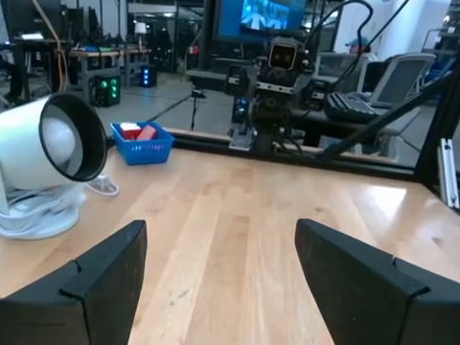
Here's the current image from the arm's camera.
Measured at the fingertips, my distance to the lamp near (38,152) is 27.9 centimeters.
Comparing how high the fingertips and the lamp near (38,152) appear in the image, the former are lower.
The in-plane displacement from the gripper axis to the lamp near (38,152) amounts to 17.2 centimeters to the left and 3.3 centimeters down.
